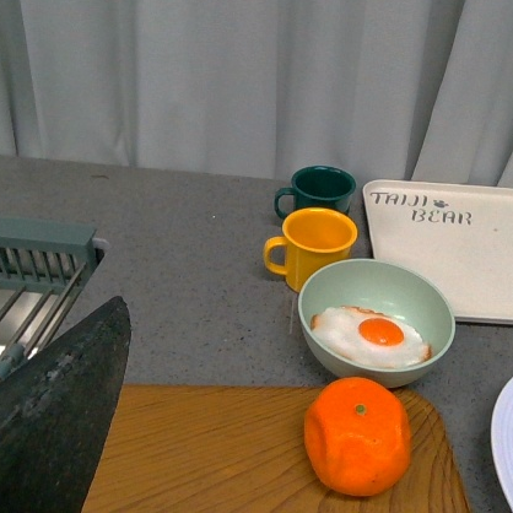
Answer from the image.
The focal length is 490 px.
(1) To crop the orange @ column 357, row 433 out of the photo while keeping the yellow mug, which edge should you trim from: bottom or top? Return JSON.
Solution: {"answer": "bottom"}
(2) Suppose a sound pulse were emitted from the camera. Which would it hit sooner, the orange @ column 357, row 433 or the yellow mug? Return JSON.
Solution: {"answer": "the orange"}
(3) Does a band rising from the image's bottom edge touch the yellow mug before it touches the orange @ column 357, row 433? Return JSON.
Solution: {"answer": "no"}
